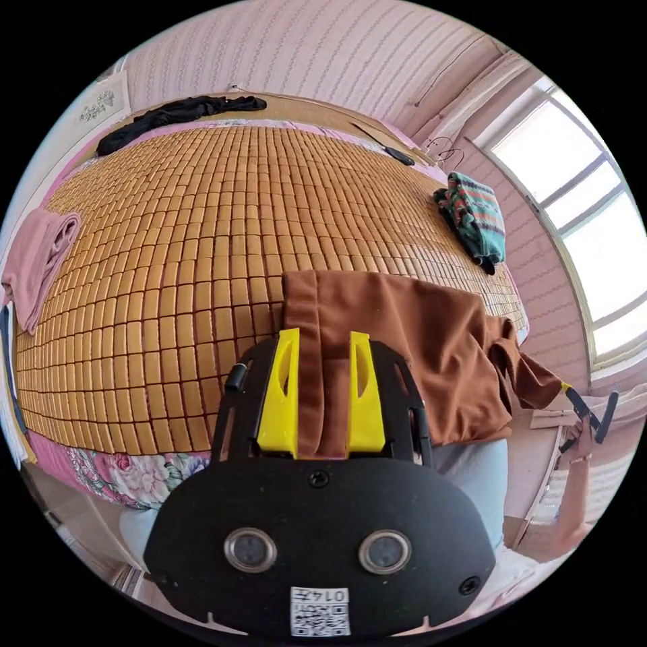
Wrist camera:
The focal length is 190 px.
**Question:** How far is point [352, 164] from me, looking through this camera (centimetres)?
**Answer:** around 44.3 cm

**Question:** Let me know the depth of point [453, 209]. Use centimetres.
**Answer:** around 48.0 cm

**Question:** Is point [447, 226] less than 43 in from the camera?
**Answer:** yes

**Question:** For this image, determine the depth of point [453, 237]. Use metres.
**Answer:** around 0.503 m

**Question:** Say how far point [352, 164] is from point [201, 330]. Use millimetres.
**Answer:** around 607 mm

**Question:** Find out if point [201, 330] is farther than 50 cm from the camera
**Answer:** no

